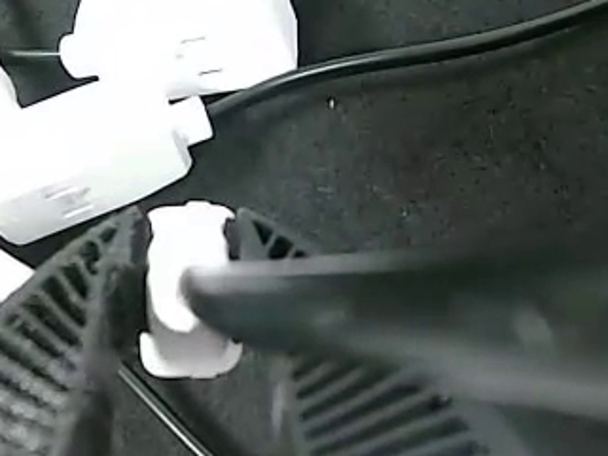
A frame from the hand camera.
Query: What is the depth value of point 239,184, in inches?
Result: 8.0
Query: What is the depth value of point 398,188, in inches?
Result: 7.7
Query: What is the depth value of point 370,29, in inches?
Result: 8.1
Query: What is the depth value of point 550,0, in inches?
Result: 7.8
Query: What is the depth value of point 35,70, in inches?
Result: 8.7
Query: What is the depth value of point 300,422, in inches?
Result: 3.7
